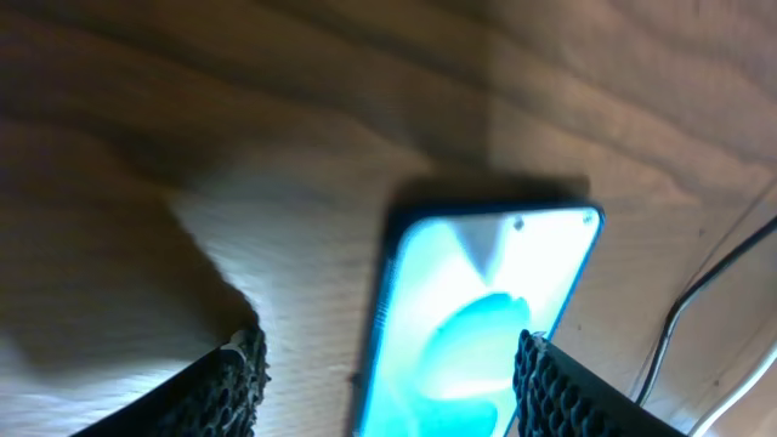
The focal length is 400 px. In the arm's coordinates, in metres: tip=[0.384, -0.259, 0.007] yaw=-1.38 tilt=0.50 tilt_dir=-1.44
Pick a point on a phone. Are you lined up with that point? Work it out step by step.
Phone: at (483, 265)
Where the gripper would land: (361, 319)
Gap right in the image ≈ 0.033 m
Gap up in the image ≈ 0.013 m
Image right, in the arm's axes = (cos(yaw), sin(yaw)) = (cos(-1.38), sin(-1.38)) = (0.190, -0.982)
Image up, in the arm's axes = (-sin(yaw), cos(yaw)) = (0.982, 0.190)
Move = gap right · image right + gap up · image up = 0.033 · (0.190, -0.982) + 0.013 · (0.982, 0.190) = (0.019, -0.030) m
Target = tip + move = (0.384, -0.259) + (0.019, -0.030) = (0.403, -0.289) m
Distance to move = √(0.019² + (-0.030)²) = 0.036 m
Lined up (within 0.02 m)? 0.036 ≥ 0.02, so no
